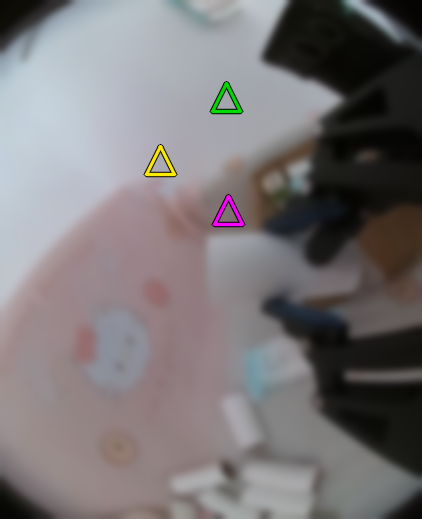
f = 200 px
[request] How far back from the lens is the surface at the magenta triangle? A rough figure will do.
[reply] Its depth is about 55 cm.
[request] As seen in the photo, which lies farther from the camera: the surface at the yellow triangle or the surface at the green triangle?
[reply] That's the surface at the yellow triangle.
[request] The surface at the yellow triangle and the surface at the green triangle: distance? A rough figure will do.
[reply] Somewhere around 31 cm.
